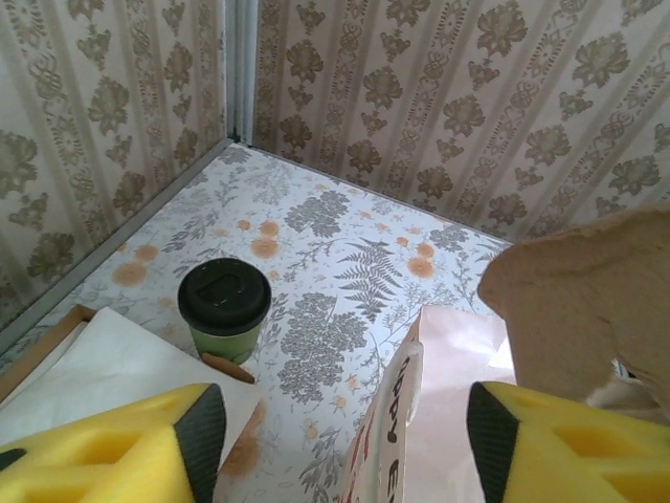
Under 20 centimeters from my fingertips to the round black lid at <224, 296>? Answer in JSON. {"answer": false}
